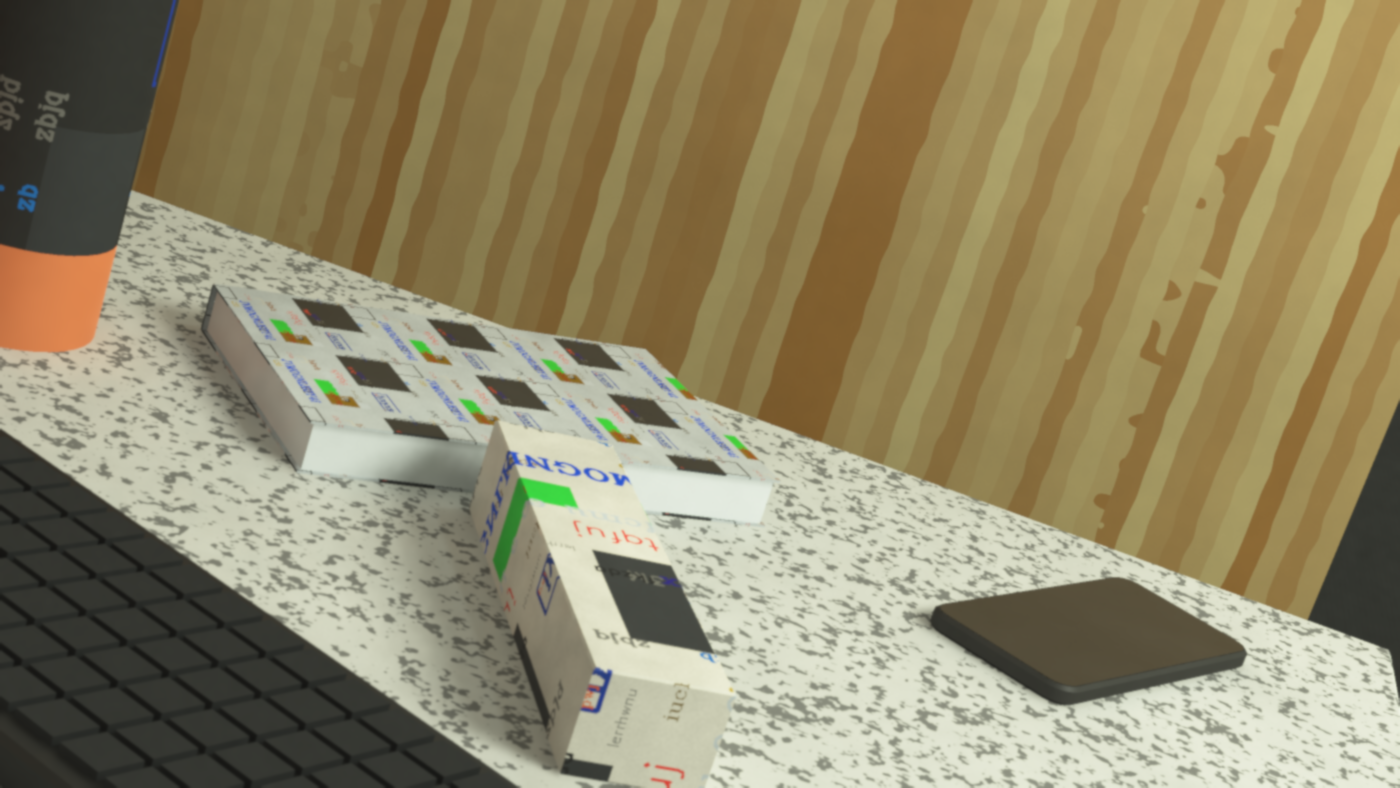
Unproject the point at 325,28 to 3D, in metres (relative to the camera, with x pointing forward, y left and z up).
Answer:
(1.531, 0.223, 0.217)

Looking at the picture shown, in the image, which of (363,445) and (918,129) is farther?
(918,129)

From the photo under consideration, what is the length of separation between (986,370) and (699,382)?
171 millimetres

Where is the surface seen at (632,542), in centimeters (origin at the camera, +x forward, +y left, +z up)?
(88.6, 2.3, -5.1)

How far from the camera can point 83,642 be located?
2.419ft

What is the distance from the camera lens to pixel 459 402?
3.335 ft

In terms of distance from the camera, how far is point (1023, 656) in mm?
984

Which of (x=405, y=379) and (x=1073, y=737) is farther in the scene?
(x=405, y=379)

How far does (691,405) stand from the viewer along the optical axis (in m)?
1.105

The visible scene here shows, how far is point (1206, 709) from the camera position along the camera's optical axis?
101.5 centimetres

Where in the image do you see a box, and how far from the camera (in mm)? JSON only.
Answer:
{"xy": [598, 613], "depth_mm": 819}

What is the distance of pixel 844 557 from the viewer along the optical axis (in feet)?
3.445

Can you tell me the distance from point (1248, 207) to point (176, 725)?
89.1 cm

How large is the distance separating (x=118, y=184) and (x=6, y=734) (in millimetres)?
348

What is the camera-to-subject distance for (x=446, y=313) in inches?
46.94

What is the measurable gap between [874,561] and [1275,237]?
0.495 meters

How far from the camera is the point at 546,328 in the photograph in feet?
5.084

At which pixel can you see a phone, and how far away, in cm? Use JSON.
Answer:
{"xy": [1087, 639], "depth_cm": 102.3}

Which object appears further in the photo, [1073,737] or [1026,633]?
[1026,633]
